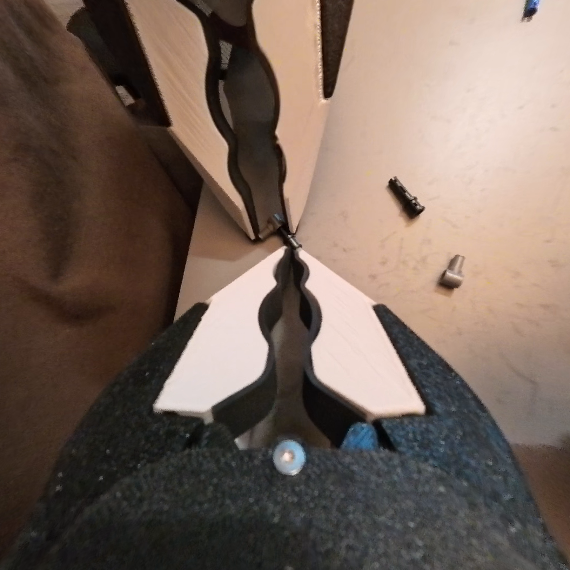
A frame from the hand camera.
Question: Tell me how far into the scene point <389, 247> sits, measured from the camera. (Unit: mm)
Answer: 145 mm.

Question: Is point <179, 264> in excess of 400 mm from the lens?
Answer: No.

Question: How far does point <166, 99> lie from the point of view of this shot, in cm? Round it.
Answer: 11 cm.

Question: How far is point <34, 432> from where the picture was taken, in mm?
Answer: 148 mm.

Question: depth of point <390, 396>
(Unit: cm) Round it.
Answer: 7 cm.

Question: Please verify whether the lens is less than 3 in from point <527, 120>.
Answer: No.

